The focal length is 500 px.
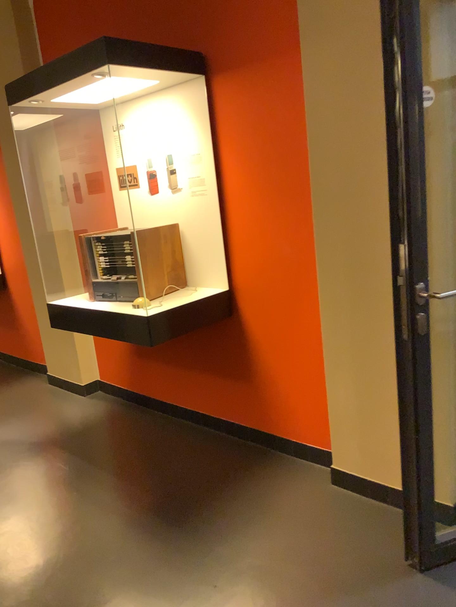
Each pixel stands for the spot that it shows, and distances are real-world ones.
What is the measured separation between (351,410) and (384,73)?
55.4 inches

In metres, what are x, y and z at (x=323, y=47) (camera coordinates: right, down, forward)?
(0.37, -0.96, 1.95)

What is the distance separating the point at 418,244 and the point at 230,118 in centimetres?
126

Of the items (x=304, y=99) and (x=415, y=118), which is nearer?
(x=415, y=118)

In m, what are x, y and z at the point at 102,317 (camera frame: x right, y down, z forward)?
(-0.63, 0.11, 2.54)

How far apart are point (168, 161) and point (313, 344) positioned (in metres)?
1.29

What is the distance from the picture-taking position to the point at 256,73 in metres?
2.32

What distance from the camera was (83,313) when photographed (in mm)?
2660

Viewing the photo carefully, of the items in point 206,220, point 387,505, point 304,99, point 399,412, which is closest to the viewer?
point 399,412

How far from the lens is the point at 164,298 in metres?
2.57

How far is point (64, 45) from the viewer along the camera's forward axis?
3188 millimetres

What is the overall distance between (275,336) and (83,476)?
50.3 inches

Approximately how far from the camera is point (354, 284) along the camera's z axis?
2.11m

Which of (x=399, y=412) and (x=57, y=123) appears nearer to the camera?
(x=399, y=412)

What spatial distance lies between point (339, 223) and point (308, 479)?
1.27 metres

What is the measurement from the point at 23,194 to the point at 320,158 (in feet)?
8.54

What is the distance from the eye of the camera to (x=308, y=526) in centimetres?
214

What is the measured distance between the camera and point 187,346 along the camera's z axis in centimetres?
308

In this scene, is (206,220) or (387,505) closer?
(387,505)

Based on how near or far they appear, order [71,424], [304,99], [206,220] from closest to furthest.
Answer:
[304,99], [206,220], [71,424]

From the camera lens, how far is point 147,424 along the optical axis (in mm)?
3271

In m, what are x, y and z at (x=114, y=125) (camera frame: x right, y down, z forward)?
(-0.68, -1.04, 3.05)

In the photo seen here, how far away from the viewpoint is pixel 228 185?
2.60 meters
